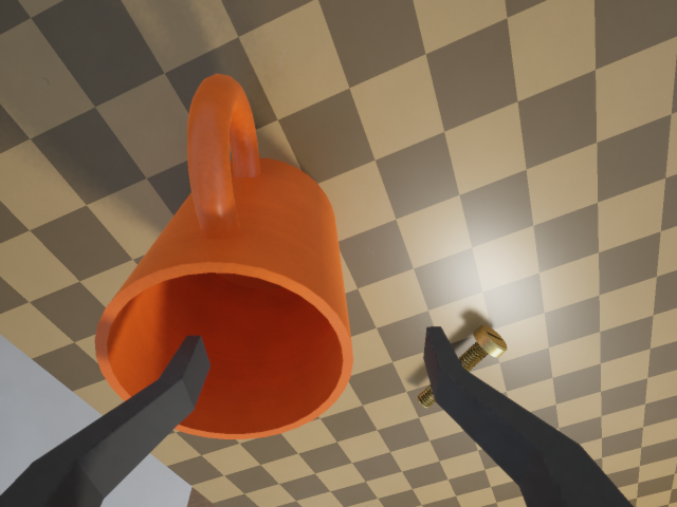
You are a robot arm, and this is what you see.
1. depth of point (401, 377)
about 239 mm
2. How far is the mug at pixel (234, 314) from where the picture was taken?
about 169 mm
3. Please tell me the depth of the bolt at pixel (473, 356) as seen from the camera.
about 214 mm
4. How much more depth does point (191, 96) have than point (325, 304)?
about 49 mm
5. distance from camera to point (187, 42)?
about 135 mm
